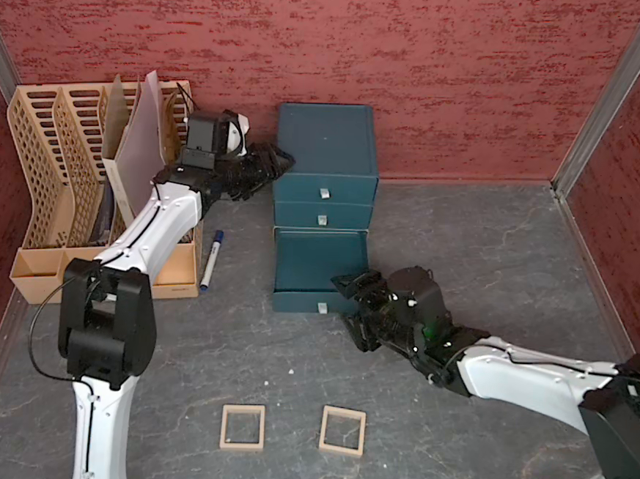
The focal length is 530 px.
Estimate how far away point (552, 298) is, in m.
1.041
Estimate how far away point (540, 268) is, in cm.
109.2
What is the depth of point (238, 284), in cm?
105.9
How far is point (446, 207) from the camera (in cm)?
119.9
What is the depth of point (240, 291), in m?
1.050
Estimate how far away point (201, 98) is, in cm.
108.4
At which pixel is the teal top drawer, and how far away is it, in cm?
(355, 189), 96.2 cm
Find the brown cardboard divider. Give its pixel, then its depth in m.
(113, 98), 0.995 m
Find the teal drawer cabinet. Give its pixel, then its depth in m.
(330, 182), 0.963 m
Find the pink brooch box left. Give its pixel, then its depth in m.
(241, 426), 0.880 m
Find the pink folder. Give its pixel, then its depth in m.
(141, 155), 0.930 m
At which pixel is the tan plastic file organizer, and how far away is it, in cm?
(59, 129), 99.1 cm
